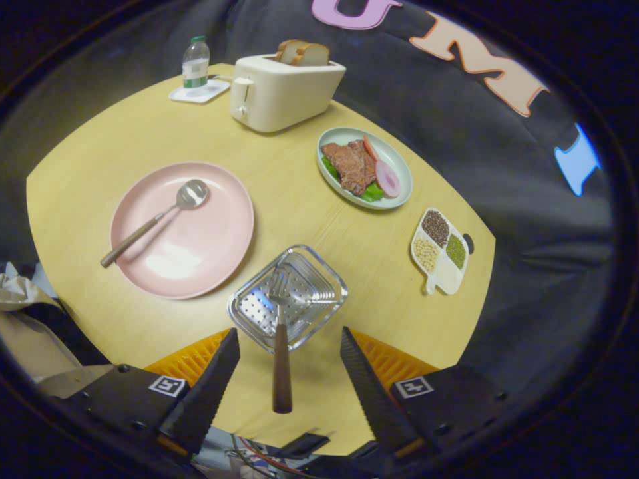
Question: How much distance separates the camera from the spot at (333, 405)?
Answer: 24.2 centimeters

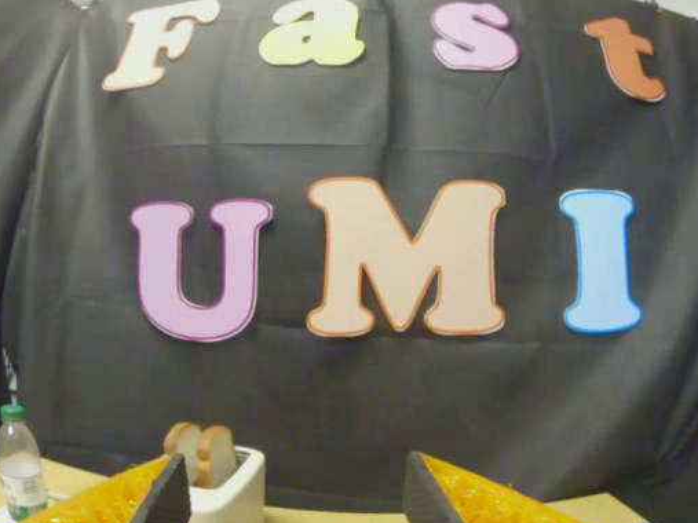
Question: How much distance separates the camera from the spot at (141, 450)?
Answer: 75.1 centimeters

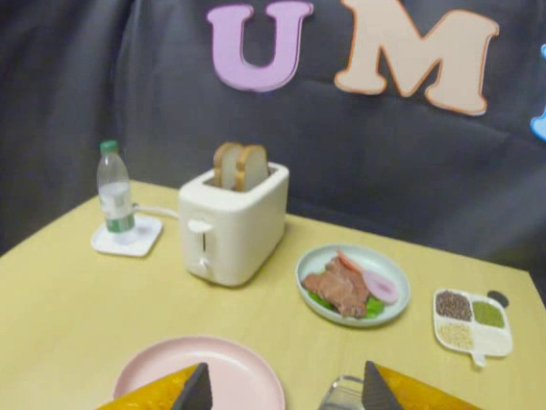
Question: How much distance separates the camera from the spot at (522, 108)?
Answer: 48.8 centimeters

